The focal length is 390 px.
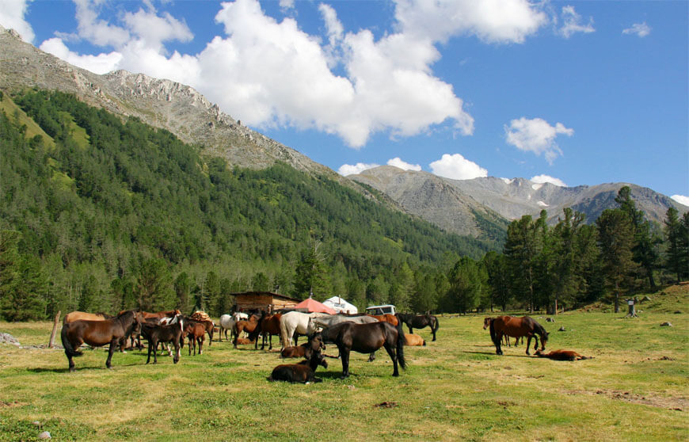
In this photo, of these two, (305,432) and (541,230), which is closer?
(305,432)

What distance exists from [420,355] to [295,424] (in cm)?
1277

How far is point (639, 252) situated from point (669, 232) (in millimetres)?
12306

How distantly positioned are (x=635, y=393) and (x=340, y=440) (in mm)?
9741

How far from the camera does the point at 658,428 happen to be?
848 cm

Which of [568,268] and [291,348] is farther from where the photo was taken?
[568,268]

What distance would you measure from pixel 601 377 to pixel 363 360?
9.57 m

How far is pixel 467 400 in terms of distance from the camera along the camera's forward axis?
11.0m

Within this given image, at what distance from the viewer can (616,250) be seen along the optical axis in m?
57.0

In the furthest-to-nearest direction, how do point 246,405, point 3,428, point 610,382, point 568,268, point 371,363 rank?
point 568,268 → point 371,363 → point 610,382 → point 246,405 → point 3,428

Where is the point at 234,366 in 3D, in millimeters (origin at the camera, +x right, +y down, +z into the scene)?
(-4704, 6232, 16672)

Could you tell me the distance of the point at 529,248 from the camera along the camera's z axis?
65.5m

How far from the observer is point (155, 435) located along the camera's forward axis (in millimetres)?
8109

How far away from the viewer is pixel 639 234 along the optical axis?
2697 inches

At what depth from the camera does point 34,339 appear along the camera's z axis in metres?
28.7

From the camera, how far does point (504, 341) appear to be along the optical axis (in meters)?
27.6

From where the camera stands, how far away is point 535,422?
29.4 feet

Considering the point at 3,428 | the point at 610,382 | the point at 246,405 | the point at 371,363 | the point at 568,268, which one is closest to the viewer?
the point at 3,428

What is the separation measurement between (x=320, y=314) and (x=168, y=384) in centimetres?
1165

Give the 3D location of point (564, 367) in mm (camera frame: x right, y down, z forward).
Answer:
(9014, 6026, 15945)

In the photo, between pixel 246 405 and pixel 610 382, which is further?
pixel 610 382

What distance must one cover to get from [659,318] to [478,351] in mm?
27798

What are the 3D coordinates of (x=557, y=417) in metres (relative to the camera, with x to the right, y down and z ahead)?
(5.07, 4.68, 9.24)
